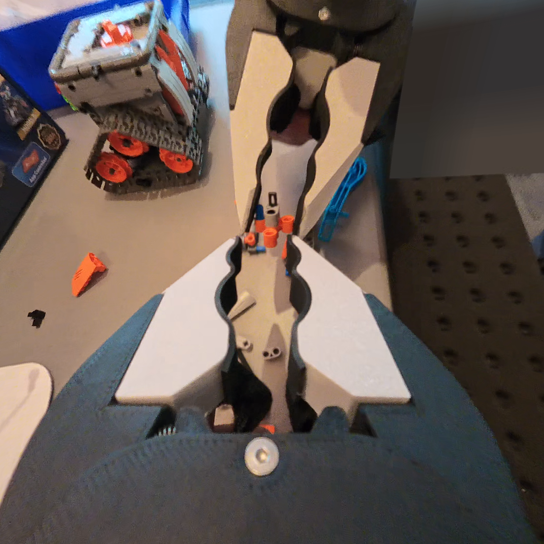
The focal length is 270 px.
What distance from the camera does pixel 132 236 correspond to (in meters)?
0.287

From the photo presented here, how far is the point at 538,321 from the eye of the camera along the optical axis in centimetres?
18.1

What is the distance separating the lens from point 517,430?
159 millimetres

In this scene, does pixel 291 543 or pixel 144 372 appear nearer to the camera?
pixel 291 543

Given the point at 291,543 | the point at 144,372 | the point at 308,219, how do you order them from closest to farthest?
1. the point at 291,543
2. the point at 144,372
3. the point at 308,219

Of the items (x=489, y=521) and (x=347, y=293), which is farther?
(x=347, y=293)

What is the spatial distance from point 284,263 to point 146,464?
20.7 cm

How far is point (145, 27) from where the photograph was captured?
0.798 ft

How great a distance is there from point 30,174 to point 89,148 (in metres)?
0.077

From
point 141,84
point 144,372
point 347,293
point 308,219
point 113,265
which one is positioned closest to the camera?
point 144,372

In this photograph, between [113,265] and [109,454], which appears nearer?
[109,454]

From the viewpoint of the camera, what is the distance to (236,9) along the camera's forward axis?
138 millimetres

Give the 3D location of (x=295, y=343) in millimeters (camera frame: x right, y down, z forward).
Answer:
(6, 20, 76)

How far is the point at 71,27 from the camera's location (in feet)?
0.822

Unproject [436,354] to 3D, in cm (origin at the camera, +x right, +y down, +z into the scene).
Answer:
(10.7, 5.4, 18.1)

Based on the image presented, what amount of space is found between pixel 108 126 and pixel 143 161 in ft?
0.301

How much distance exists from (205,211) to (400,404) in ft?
0.860

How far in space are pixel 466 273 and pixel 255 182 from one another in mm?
165

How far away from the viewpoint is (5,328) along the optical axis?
262 millimetres

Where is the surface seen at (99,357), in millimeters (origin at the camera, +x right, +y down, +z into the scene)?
(-46, 23, 71)

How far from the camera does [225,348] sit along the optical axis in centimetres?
7.4

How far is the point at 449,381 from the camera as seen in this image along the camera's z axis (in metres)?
0.068

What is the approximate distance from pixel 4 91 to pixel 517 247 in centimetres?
52.6
